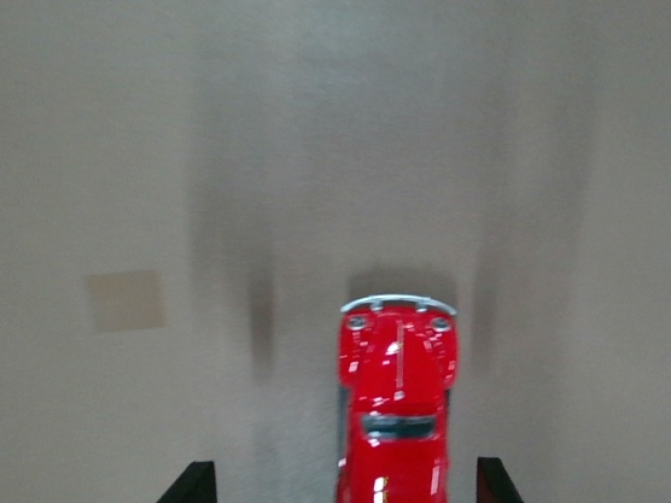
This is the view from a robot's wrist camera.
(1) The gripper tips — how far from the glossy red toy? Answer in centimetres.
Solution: Approximately 5.0 cm.
